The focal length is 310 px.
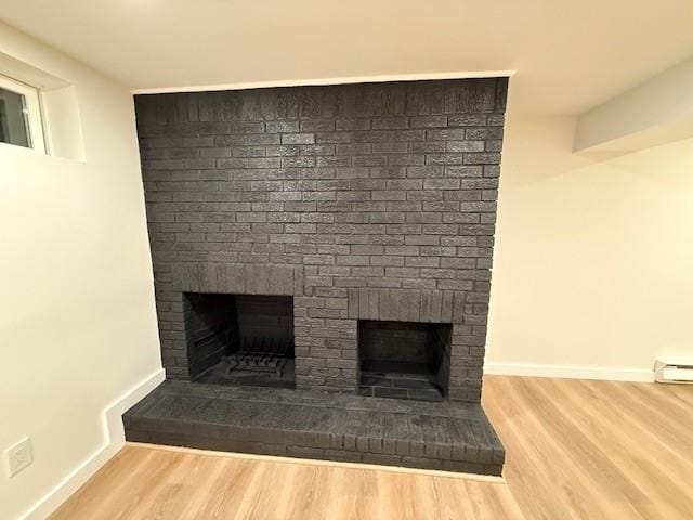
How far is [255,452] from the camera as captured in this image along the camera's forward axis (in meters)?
1.80

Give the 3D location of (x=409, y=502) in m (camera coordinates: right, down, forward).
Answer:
(0.31, 1.17, 1.49)

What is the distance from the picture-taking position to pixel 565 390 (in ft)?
8.02

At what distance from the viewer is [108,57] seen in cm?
151

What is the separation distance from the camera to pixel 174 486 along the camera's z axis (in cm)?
157

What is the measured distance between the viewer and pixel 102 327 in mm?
1701

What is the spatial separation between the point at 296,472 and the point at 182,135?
2102mm

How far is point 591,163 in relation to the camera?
2.36 metres

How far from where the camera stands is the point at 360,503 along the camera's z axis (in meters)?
1.48

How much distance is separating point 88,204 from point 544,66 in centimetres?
246

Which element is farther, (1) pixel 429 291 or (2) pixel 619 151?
(2) pixel 619 151

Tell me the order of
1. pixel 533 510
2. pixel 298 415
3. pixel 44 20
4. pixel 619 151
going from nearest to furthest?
pixel 44 20 < pixel 533 510 < pixel 298 415 < pixel 619 151

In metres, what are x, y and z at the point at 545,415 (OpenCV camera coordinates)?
(1.38, 1.08, 2.14)

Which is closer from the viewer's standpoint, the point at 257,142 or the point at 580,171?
the point at 257,142

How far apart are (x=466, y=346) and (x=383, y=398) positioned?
0.64 meters

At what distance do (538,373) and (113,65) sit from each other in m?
3.64

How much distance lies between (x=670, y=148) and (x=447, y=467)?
9.19 feet

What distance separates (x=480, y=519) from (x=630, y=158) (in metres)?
2.66

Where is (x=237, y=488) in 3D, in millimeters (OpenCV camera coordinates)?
(-554, 1161, 1565)

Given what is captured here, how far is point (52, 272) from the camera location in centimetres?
143

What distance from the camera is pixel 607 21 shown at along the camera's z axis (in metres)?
1.19

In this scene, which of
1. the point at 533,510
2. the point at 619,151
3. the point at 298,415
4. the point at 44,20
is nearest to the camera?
the point at 44,20
